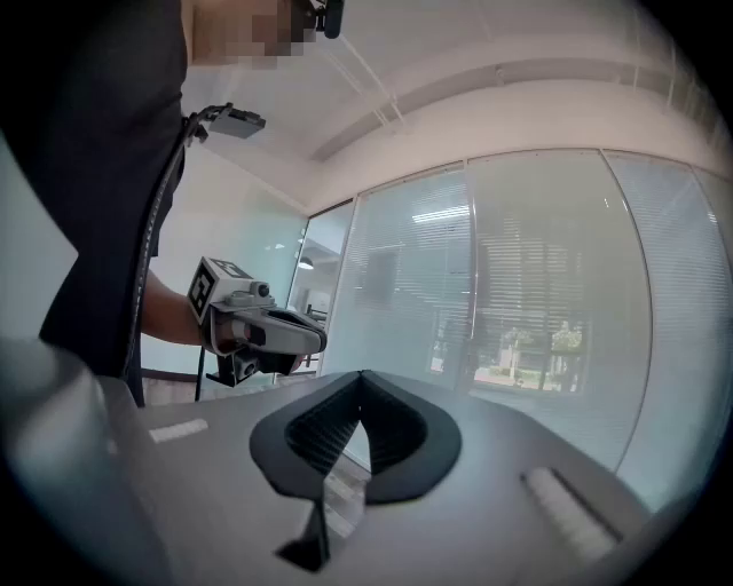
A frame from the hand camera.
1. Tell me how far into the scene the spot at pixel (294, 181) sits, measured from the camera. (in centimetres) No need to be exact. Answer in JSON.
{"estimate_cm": 217}
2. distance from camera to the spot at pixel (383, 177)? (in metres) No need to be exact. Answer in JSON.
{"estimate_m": 1.53}
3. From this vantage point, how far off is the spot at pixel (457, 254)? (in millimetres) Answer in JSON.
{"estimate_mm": 932}
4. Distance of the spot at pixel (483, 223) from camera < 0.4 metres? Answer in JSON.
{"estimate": false}
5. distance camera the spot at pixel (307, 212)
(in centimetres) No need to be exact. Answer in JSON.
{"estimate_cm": 232}
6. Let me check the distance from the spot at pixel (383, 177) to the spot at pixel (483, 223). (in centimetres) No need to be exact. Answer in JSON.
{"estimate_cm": 110}
